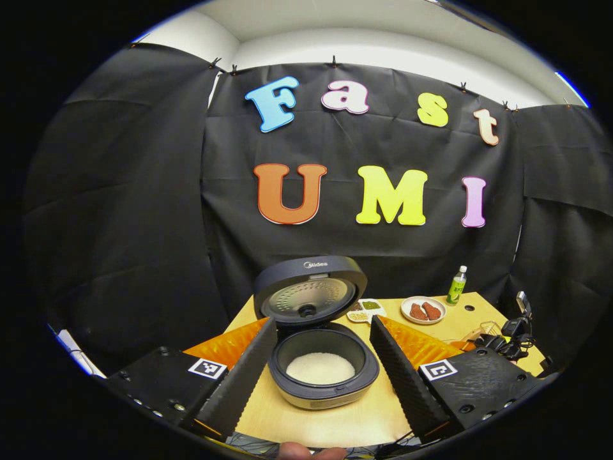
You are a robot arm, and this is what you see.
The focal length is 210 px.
Check whether the distance from the camera to point 196,191 exceeds 2000 mm.
no

What is the depth value of point 445,292? Tell me briefly.
I'd estimate 853 mm.

distance from camera to point 414,268? Tell me briefly.
It's about 853 mm away.

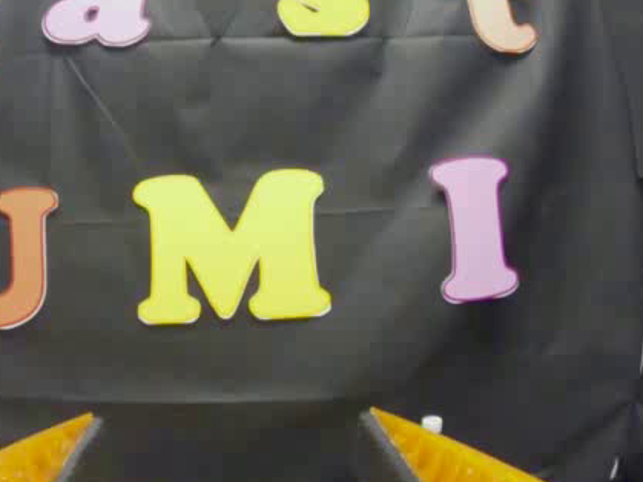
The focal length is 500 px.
Check whether the distance from the camera to point 109,389 exceeds 600 mm.
yes

What is the depth value of point 301,39? Tell me briefly.
I'd estimate 909 mm.

distance from camera to point 246,382? Tell me briefly.
It's about 847 mm away.

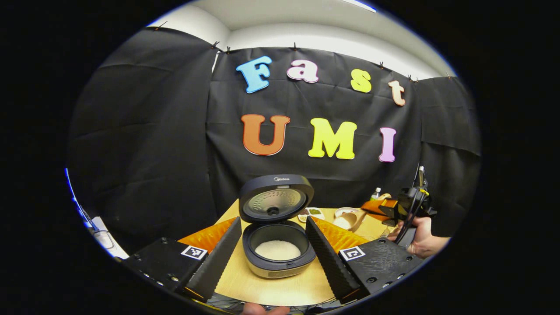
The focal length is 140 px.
Check whether the distance from the camera to point 388,123 exceeds 400 mm.
yes

What is the depth value of point 215,193? Tell me briefly.
I'd estimate 948 mm.

distance from camera to point 191,218? Tell me briefly.
It's about 745 mm away.

